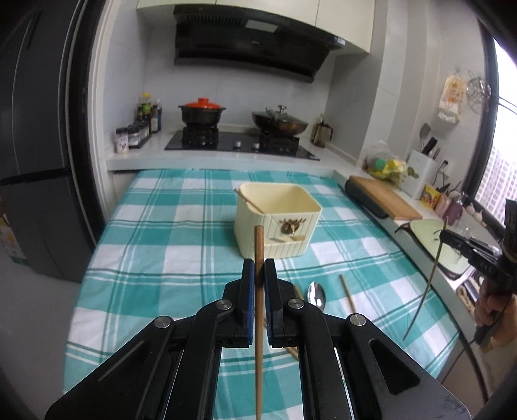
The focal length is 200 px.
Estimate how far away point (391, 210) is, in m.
0.586
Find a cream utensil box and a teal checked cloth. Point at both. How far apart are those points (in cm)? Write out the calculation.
Cream utensil box: pixel (291, 238), depth ≈ 41.8 cm
Teal checked cloth: pixel (167, 254), depth ≈ 39.6 cm
Gap across the image ≈ 26.9 cm
Depth gap = 41.8 - 39.6 = 2.2 cm
Distance = sqrt(gap across the image^2 + depth gap^2) = sqrt(26.9^2 + 2.2^2) = 27.0 cm
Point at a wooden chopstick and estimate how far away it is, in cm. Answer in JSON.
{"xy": [343, 282], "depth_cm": 40.7}
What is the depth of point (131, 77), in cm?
69.0
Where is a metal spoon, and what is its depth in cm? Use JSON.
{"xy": [315, 293], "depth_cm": 35.2}
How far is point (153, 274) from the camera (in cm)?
34.5
